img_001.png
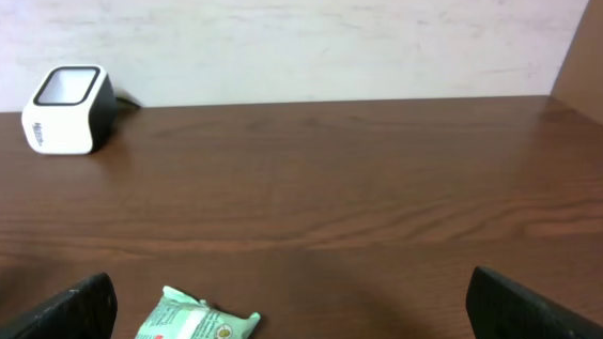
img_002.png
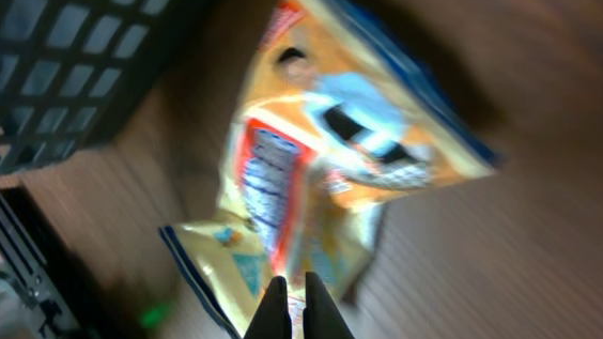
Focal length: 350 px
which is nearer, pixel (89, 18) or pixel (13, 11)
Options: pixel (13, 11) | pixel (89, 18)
pixel (13, 11)
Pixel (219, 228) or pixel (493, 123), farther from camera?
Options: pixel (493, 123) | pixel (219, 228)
pixel (219, 228)
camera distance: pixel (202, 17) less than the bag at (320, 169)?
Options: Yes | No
No
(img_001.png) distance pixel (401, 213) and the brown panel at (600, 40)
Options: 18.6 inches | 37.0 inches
18.6 inches
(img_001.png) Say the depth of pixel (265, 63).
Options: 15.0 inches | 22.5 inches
22.5 inches
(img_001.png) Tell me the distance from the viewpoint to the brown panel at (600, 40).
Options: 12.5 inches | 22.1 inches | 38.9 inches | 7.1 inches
22.1 inches
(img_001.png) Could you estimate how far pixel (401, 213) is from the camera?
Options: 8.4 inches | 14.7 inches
14.7 inches
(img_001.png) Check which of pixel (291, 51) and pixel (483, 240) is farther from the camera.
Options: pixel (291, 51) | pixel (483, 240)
pixel (291, 51)
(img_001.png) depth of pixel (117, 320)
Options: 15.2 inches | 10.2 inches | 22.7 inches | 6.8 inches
10.2 inches
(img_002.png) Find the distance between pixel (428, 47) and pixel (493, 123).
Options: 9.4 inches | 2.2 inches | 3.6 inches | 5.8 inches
2.2 inches
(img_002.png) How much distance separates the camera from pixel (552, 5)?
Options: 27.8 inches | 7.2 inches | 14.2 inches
7.2 inches
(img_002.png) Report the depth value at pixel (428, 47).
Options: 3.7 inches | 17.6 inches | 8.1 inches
8.1 inches
